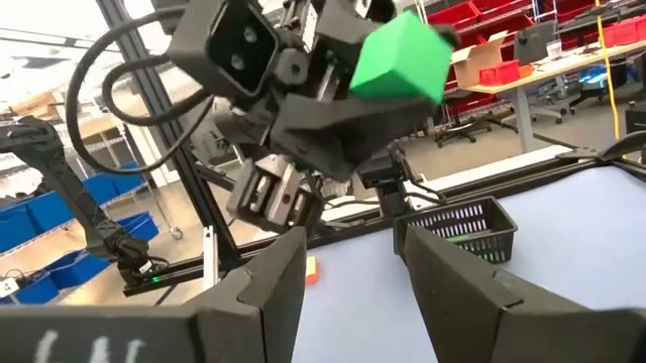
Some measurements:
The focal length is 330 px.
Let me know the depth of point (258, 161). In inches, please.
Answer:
roughly 7.2 in
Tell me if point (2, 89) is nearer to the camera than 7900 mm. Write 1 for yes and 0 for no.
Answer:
1
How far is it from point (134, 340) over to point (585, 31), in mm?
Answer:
roughly 4209 mm
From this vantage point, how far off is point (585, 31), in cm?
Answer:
roughly 307.9 cm
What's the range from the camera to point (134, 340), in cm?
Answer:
roughly 3.5 cm
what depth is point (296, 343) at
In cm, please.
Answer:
roughly 40.2 cm
